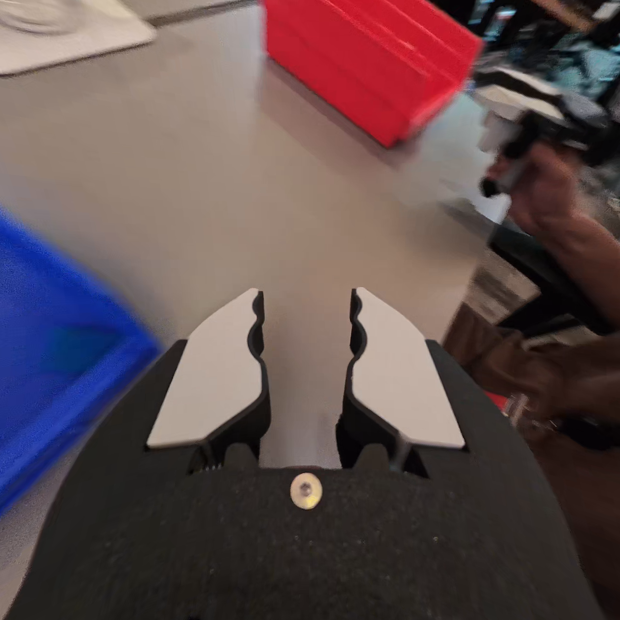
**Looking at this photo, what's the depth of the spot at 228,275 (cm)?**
Approx. 26.3 centimetres

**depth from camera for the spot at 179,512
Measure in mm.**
Approx. 46 millimetres

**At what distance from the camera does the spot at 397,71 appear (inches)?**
Approx. 12.9 inches

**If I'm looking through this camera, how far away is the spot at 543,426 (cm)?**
Approx. 28.3 centimetres

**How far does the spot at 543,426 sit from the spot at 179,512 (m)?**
Approx. 0.376 metres

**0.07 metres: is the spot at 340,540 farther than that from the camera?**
No

